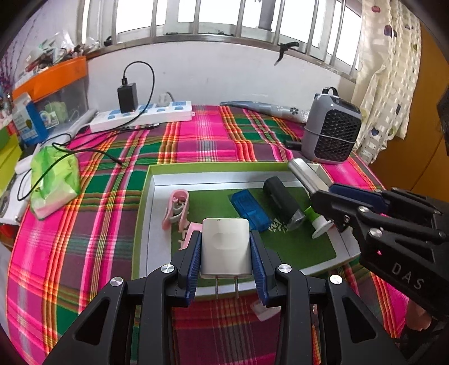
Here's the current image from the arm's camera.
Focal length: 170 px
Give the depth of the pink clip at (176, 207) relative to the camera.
~18 cm
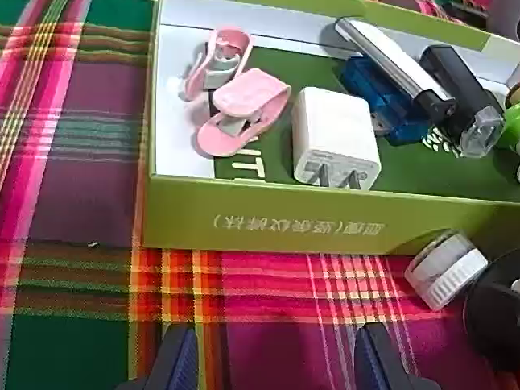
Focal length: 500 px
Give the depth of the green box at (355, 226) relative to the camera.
~17 cm
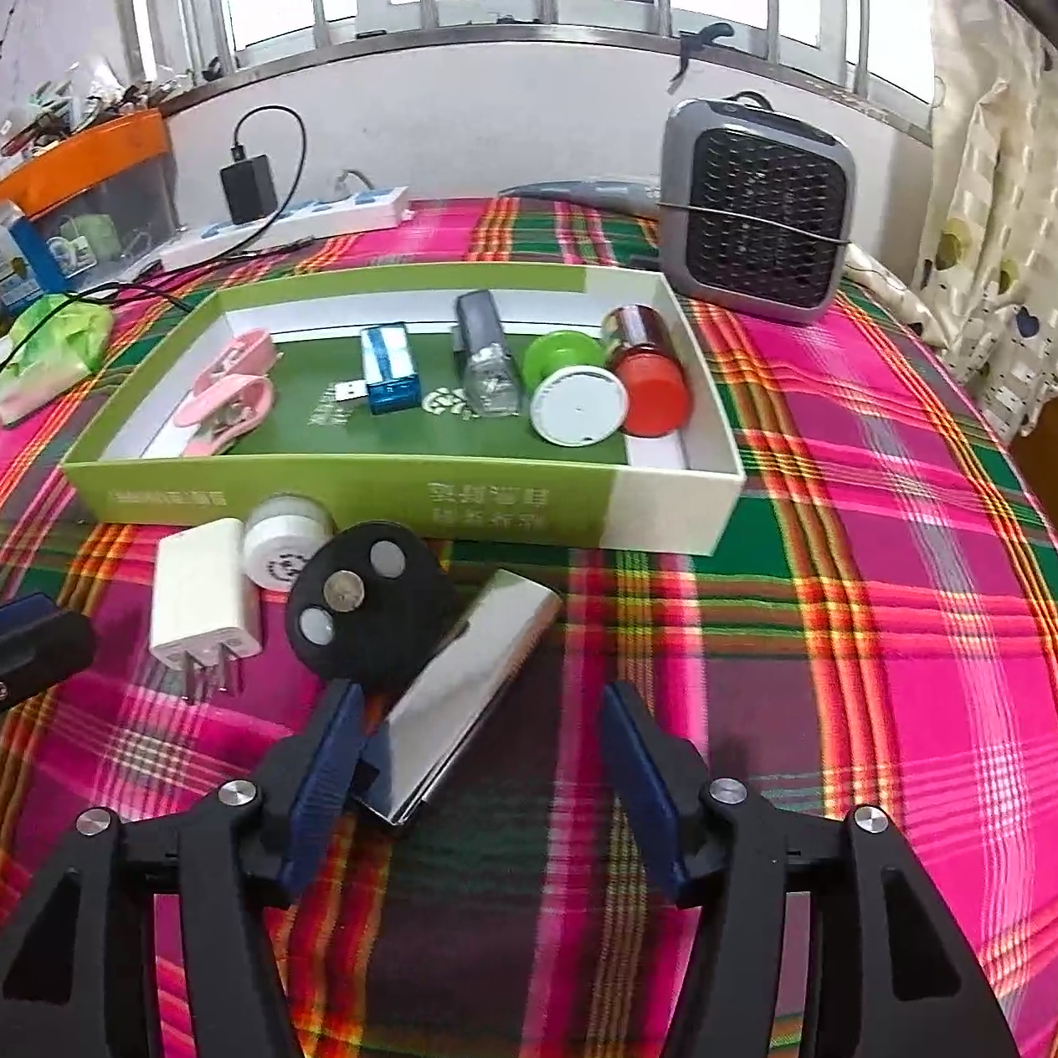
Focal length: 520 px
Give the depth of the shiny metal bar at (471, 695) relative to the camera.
~12 cm
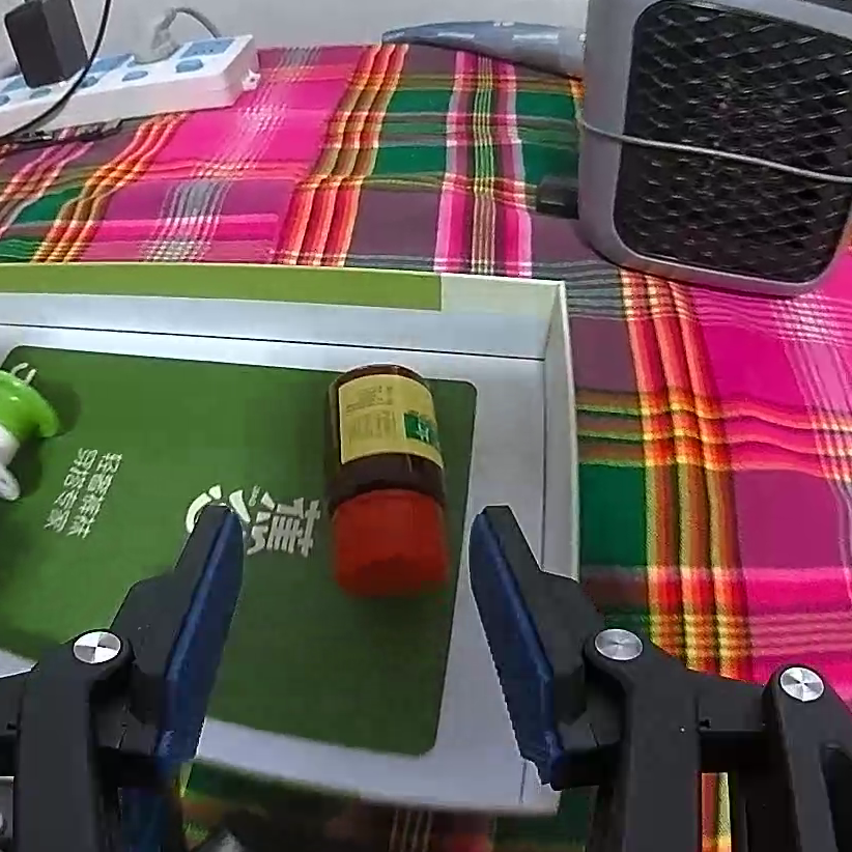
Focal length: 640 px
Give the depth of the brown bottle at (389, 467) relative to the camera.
~15 cm
